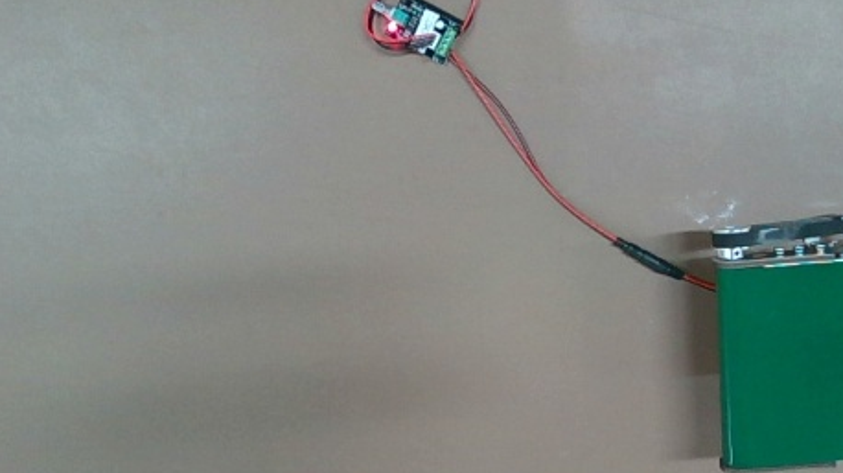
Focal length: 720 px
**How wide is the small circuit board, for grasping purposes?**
Approx. 3.3 centimetres

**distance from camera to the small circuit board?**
Approx. 52.1 centimetres

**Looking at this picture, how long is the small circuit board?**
Approx. 5.2 centimetres

